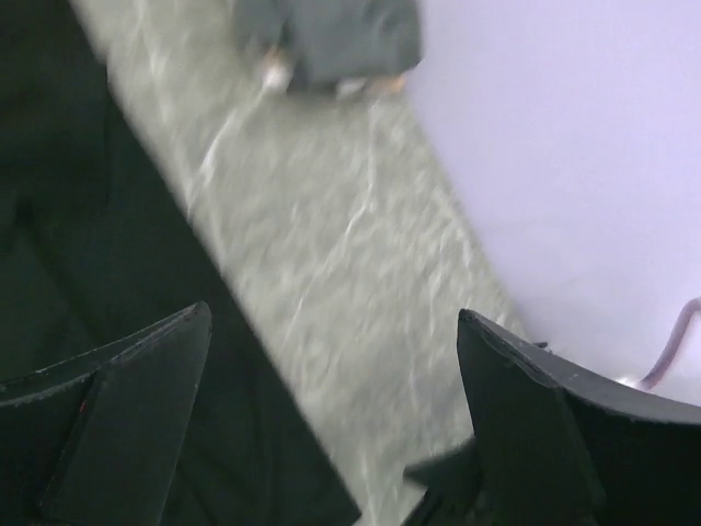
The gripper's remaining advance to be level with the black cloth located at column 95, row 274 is 13.0 centimeters.
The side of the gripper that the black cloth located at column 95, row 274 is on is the left.
